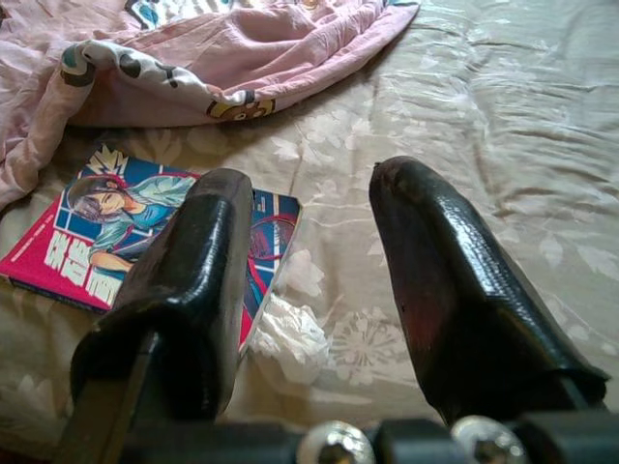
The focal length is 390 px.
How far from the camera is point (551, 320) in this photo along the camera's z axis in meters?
0.07

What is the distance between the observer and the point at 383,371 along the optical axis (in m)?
0.28

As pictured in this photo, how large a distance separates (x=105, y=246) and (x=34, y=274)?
53mm

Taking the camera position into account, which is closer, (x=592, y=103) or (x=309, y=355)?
(x=309, y=355)

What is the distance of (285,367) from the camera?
0.883 ft

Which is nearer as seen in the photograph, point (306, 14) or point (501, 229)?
point (501, 229)

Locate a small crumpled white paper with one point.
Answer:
(284, 339)

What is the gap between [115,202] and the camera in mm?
339

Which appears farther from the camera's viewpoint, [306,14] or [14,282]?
[306,14]

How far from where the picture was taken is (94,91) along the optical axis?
35.7 centimetres

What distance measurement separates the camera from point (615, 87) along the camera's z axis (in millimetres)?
516

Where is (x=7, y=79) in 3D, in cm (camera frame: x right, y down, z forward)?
(-27.8, -13.8, 36.0)

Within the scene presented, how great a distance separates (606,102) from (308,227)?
1.440ft

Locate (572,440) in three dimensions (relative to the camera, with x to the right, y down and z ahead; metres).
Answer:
(0.035, 0.028, 0.051)

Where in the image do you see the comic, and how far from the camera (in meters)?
(126, 227), 0.325 meters

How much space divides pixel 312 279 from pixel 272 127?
19.3 cm

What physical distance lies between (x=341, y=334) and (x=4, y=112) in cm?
35.8

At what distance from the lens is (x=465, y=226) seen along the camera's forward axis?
64 millimetres

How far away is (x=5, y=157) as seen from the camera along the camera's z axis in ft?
1.13
